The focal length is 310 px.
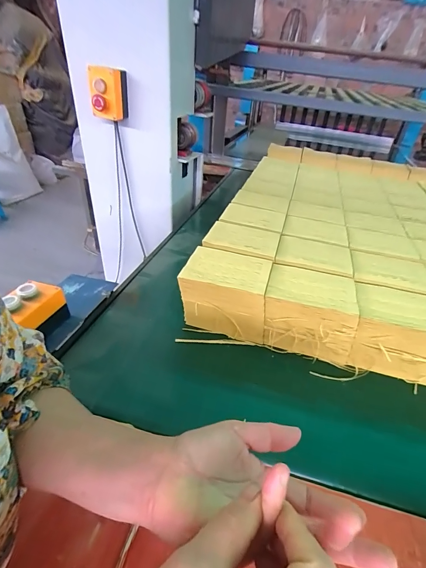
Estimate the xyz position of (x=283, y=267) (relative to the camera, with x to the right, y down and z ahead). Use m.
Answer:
(0.144, -0.032, 0.617)

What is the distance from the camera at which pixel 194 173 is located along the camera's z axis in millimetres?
1089

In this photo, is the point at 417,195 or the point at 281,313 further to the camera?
the point at 417,195

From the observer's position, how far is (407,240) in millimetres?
769

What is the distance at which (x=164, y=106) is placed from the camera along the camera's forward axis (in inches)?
32.57

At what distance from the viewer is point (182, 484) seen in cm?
20.4

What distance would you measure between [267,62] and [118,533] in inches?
72.00

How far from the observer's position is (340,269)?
619mm

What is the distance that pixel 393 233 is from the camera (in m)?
0.81

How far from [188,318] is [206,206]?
0.65 meters

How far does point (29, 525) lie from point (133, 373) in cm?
22.4

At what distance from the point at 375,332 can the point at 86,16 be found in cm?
96.7

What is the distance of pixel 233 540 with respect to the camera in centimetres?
15.9

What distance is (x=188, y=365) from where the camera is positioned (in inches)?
21.61

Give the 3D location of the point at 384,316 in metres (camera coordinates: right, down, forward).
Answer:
(0.300, 0.057, 0.517)

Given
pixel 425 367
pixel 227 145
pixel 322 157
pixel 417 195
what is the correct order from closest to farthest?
pixel 425 367
pixel 417 195
pixel 322 157
pixel 227 145

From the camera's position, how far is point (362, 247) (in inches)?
28.02

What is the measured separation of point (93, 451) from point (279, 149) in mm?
1467

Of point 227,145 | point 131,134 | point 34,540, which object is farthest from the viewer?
point 227,145

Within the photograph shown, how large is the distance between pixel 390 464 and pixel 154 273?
592 mm

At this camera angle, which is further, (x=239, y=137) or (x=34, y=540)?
(x=239, y=137)

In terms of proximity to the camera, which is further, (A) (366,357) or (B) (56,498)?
(A) (366,357)

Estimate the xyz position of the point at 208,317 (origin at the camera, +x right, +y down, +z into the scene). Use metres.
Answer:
(-0.008, 0.065, 0.589)
